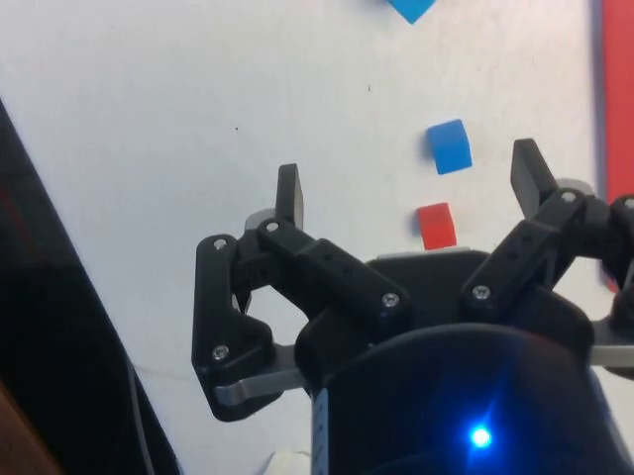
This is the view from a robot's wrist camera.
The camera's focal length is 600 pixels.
Does the small blue cube near x=448, y=139 span less than 60 millimeters in width?
A. No
B. Yes
B

If the small blue cube near x=448, y=139 is your reference, is the block near x=434, y=220 up or down in this image?
A. up
B. down
B

